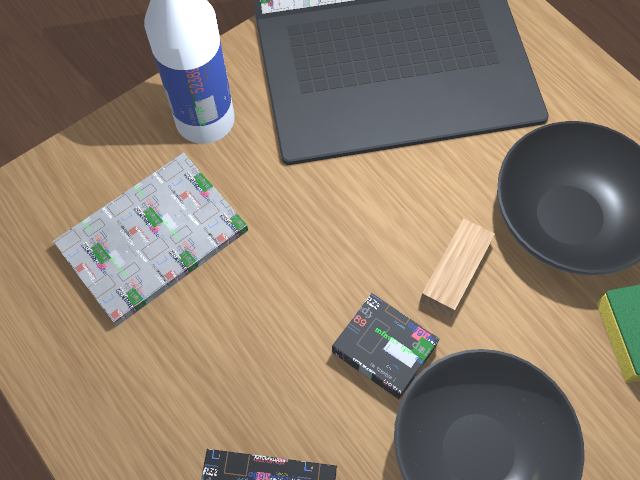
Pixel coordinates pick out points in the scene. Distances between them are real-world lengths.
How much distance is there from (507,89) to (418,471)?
19.53 inches

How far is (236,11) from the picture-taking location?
1923mm

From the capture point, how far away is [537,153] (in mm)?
931

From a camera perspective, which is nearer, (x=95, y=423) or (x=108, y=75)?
(x=95, y=423)

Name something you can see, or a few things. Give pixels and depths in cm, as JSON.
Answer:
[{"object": "box", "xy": [385, 345], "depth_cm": 82.9}, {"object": "bowl", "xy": [574, 197], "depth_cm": 93.0}]

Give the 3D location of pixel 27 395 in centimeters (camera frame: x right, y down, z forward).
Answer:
(-31.9, 17.0, 83.7)

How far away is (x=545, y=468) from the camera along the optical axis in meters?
0.79

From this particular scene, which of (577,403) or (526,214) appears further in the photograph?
(526,214)

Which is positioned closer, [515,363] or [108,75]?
[515,363]

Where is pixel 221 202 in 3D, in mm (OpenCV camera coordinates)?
(-118, -45, 916)

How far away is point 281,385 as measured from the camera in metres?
0.84

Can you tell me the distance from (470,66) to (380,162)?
0.18m

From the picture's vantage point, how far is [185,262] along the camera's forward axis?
884 millimetres

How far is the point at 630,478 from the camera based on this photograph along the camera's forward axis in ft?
2.61

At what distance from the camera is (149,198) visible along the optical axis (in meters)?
0.92

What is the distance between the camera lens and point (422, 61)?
3.299 ft

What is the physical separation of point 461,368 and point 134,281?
37.7cm

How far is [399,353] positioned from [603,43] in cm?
135.2
